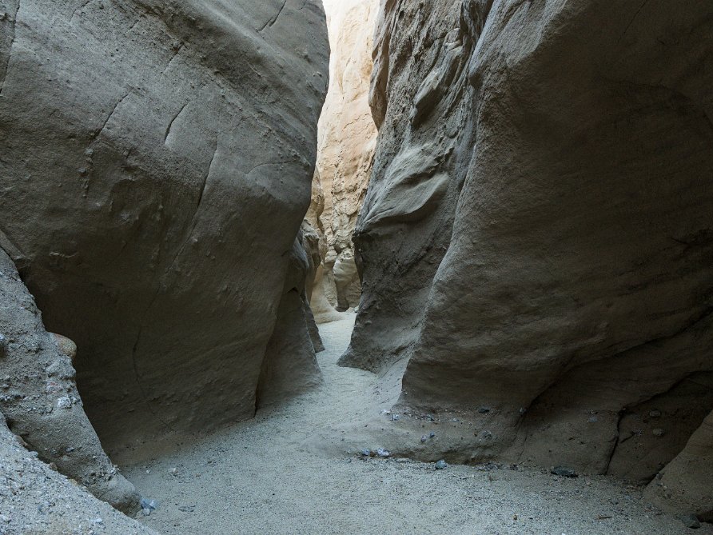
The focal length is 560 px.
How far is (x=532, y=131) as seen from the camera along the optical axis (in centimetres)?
286

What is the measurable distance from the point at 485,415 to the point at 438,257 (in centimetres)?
211

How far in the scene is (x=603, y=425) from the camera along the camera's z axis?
3.13 m

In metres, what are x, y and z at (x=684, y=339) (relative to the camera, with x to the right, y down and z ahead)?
(1.80, 0.40, 3.02)

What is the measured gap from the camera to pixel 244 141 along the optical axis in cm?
358

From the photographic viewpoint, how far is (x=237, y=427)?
392cm

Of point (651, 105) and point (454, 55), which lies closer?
point (651, 105)

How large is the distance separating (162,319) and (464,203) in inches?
76.0

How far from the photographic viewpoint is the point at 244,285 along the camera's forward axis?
12.3ft

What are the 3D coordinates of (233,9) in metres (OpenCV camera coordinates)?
(-0.83, -1.73, 3.75)

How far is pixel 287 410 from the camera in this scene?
4366 mm

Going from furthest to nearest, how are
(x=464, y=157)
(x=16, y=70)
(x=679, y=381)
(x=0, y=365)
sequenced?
1. (x=464, y=157)
2. (x=679, y=381)
3. (x=16, y=70)
4. (x=0, y=365)

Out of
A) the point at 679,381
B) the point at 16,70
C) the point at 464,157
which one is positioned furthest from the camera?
the point at 464,157

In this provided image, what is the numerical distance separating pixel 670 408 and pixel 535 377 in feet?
2.41

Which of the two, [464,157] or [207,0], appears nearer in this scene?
[207,0]

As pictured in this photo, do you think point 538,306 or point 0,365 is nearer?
point 0,365

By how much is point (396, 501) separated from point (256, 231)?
74.5 inches

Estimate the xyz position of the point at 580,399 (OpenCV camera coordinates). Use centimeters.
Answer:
(134, 79, 328)

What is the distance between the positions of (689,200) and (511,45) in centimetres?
121

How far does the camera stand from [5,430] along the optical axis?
1886mm

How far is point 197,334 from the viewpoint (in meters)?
3.57

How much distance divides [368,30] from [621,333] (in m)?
20.2

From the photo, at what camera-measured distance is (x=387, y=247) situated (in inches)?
237
